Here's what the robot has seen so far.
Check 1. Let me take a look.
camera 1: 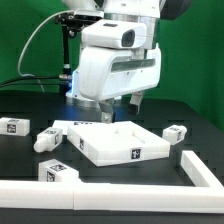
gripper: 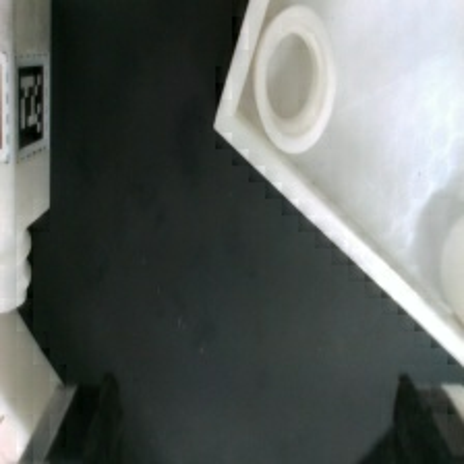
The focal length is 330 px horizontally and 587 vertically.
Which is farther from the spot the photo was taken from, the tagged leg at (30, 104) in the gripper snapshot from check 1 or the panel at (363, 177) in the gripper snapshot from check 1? Looks like the panel.
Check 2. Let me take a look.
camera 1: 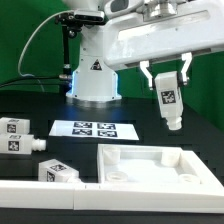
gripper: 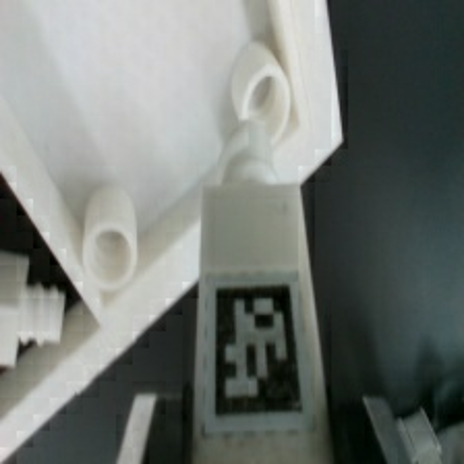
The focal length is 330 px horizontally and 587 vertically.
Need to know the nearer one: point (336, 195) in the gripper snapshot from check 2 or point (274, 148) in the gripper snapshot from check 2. Point (274, 148) in the gripper snapshot from check 2, by the look of it.
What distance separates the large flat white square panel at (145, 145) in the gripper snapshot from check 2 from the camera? The depth is 221 millimetres.
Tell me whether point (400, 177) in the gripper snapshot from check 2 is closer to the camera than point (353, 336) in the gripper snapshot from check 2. Yes
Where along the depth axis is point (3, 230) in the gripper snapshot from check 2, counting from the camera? That's 218 millimetres.
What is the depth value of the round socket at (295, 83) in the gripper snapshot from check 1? It's 161 millimetres away.
